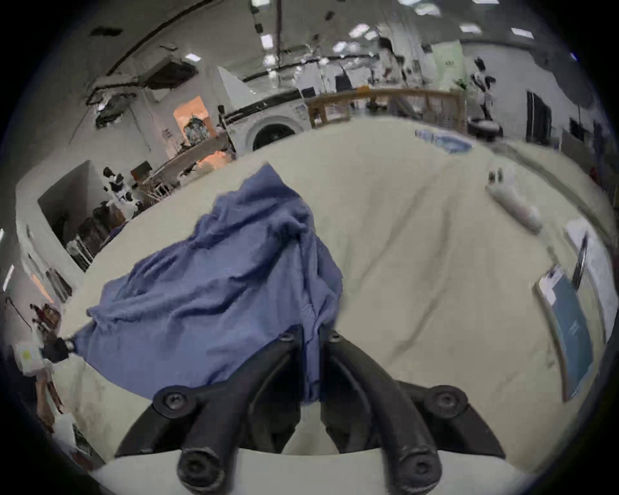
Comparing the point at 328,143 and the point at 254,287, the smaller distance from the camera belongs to the point at 254,287.
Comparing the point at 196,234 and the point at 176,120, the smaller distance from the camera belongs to the point at 196,234.
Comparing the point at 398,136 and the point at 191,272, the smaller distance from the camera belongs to the point at 191,272.
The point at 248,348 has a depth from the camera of 11.3 cm.
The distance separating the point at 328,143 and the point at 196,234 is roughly 48.4 cm.
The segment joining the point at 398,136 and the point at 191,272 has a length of 62.5 cm.
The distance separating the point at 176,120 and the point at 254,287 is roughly 715.0 cm.
